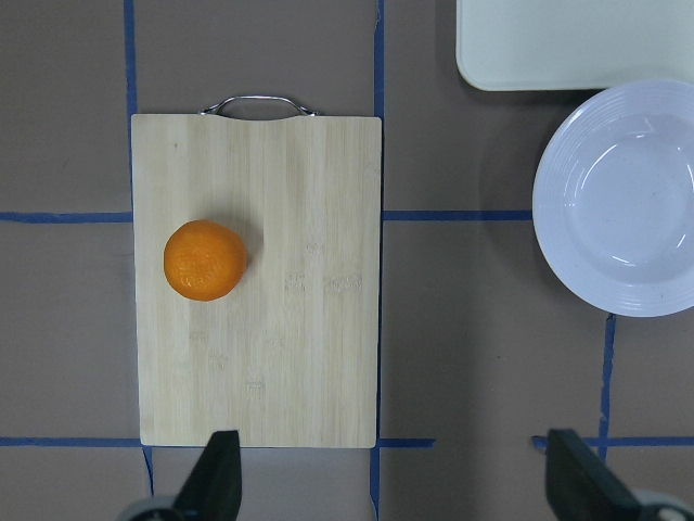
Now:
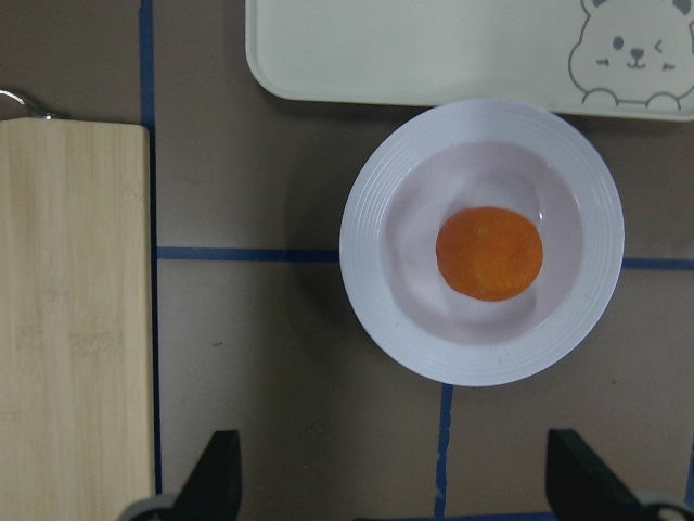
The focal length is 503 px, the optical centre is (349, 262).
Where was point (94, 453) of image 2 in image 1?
[336, 371]
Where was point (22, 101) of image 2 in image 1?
[294, 104]
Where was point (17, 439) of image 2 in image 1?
[281, 358]
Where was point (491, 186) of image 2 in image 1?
[648, 153]
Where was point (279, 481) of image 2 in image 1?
[473, 399]
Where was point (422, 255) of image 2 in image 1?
[591, 212]
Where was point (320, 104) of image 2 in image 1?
[508, 95]
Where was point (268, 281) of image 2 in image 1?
[467, 236]
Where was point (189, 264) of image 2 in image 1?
[407, 223]
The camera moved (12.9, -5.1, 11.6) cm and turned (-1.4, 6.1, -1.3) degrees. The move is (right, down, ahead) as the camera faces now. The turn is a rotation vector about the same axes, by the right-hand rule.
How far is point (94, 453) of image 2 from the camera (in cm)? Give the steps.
In image 1: (336, 371)
Lens distortion: small
Corrected for the turn = (336, 371) rotated by (1.4, -6.1, 1.3) degrees = (280, 358)
Shift in x = 280 - 94 = 186 px
Pixels from centre = 280 - 349 = -69 px
Depth = (focal length · move right - pixels from centre · move ahead) / shift = (503 · 12.9 - (-69) · 11.6) / 186 = (6488.7 - (-800.4)) / 186 = 7289.1 / 186 = 39.2 cm
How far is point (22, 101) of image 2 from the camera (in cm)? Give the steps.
In image 1: (294, 104)
Lens distortion: small
Corrected for the turn = (294, 104) rotated by (1.4, -6.1, 1.3) degrees = (242, 86)
Shift in x = 242 - 22 = 220 px
Pixels from centre = 242 - 349 = -107 px
Depth = (focal length · move right - pixels from centre · move ahead) / shift = (503 · 12.9 - (-107) · 11.6) / 220 = (6488.7 - (-1241.2)) / 220 = 7729.9 / 220 = 35.1 cm
